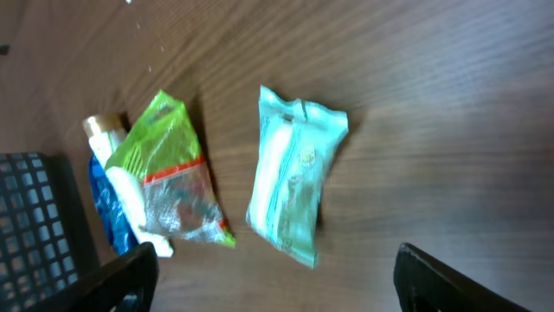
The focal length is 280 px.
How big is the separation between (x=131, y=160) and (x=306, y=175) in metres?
0.22

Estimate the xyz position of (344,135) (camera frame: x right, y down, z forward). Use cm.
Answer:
(5.2, -1.4, 20.6)

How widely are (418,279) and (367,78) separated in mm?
141

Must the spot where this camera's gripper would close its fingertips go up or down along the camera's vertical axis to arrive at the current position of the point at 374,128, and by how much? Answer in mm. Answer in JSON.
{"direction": "up", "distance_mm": 53}

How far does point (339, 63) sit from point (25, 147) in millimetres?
975

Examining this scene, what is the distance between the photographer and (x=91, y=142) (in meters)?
0.38

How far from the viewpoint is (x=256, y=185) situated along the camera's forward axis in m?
0.21

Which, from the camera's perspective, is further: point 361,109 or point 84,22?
point 84,22

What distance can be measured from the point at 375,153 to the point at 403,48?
69 mm

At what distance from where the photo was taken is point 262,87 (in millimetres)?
229

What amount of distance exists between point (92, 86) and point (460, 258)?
0.53 m

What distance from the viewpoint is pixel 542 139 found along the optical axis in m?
0.14

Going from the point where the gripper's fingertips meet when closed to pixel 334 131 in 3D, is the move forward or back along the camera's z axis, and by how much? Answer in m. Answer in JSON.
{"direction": "forward", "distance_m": 0.091}

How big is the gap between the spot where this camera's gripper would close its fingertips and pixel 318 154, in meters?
0.11

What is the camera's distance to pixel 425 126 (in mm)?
173

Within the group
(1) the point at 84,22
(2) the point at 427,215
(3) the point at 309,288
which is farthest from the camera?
(1) the point at 84,22

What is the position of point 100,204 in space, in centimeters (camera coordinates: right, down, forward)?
(-27.3, 7.8, 43.8)

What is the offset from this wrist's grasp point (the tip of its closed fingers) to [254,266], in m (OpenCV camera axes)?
(-0.020, 0.083, 0.201)

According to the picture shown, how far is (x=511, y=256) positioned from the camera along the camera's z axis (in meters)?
0.16

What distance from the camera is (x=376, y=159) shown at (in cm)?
19.5

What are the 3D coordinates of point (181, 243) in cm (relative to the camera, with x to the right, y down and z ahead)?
(-12.6, 12.1, 37.9)

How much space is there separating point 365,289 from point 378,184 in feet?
0.29

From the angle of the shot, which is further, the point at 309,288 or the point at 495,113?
the point at 309,288

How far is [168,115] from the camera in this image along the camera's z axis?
0.917 feet

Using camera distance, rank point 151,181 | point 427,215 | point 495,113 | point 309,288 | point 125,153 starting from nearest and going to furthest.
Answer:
point 495,113 → point 427,215 → point 309,288 → point 151,181 → point 125,153

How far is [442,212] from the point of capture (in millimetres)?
177

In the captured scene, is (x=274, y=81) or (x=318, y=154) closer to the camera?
(x=318, y=154)
